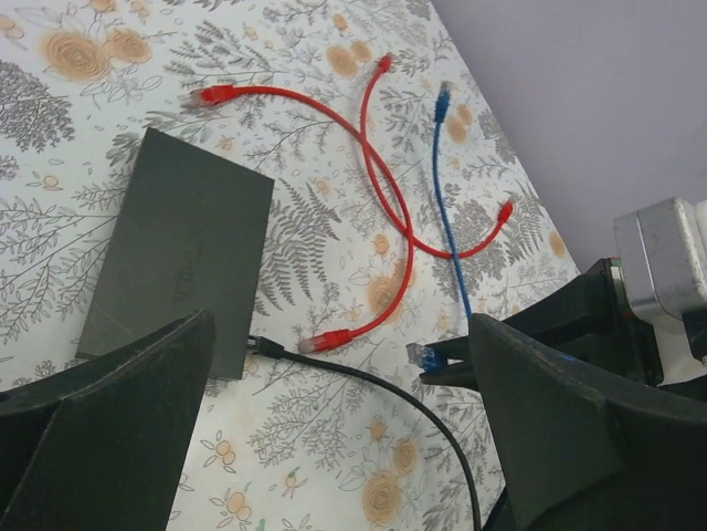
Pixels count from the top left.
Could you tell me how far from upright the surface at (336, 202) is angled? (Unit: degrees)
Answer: 90
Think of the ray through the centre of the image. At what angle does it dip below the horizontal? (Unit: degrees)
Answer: 50
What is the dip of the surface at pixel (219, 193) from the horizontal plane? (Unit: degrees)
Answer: 1
